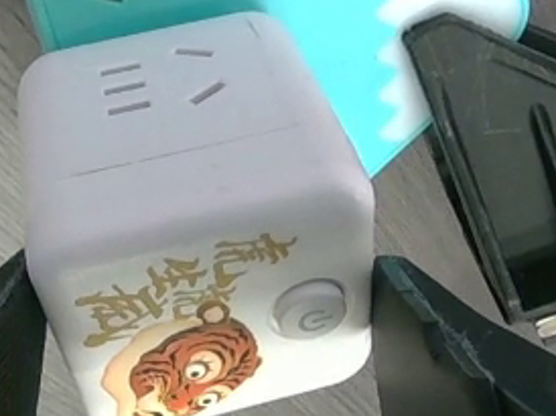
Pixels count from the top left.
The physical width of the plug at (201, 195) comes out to 56 millimeters.
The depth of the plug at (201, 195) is 128 millimeters.
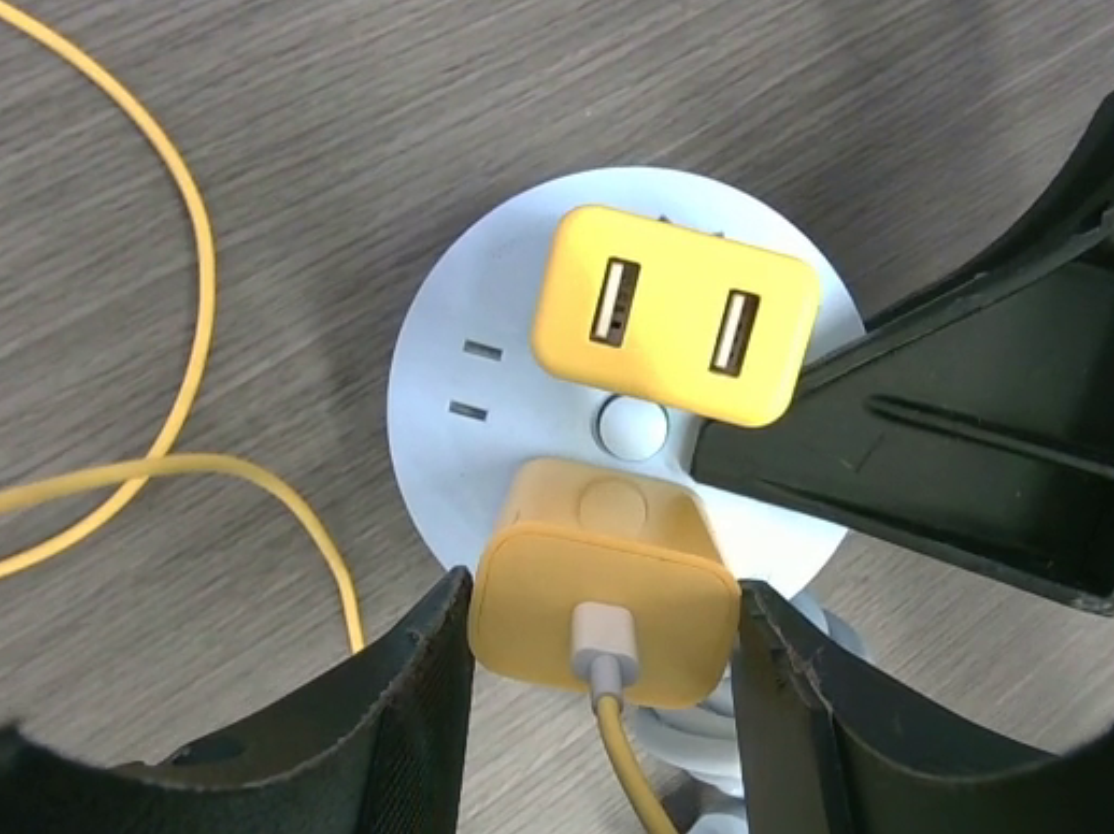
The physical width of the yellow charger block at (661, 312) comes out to 25 millimeters.
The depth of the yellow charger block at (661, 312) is 124 millimeters.
